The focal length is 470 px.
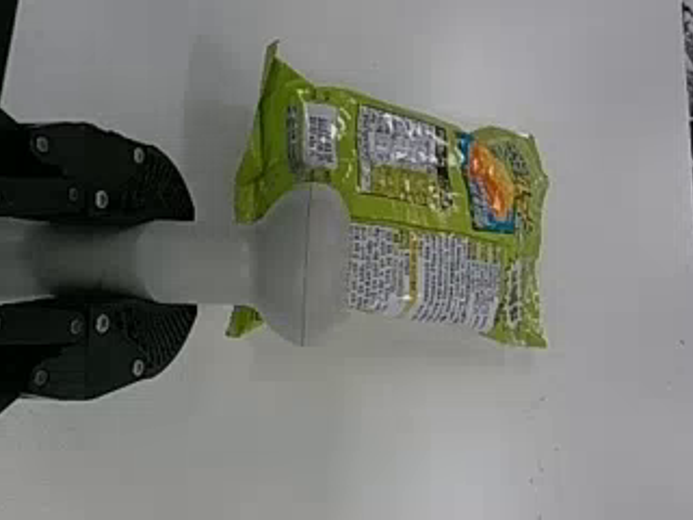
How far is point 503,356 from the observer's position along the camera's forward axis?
0.364 metres

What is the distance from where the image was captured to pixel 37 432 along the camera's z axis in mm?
239

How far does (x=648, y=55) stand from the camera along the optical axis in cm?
48.7

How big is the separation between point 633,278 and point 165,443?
41.4 cm

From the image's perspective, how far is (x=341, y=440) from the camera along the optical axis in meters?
0.304

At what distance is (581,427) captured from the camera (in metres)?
0.387

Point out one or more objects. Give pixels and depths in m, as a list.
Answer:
- green snack bag (419, 217): 0.284 m

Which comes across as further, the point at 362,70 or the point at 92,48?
the point at 362,70

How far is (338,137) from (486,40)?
0.697 ft

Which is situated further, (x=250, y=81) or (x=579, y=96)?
(x=579, y=96)

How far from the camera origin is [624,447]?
0.404 m

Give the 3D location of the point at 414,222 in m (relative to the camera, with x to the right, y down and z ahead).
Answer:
(0.040, -0.023, 0.282)

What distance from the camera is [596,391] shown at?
0.399 metres

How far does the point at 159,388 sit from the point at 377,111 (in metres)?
0.207

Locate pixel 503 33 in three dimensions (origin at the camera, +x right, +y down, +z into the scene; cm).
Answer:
(13.6, -19.8, 40.7)

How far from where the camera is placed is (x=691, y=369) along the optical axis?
451 mm

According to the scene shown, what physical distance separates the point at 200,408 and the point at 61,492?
0.078 metres
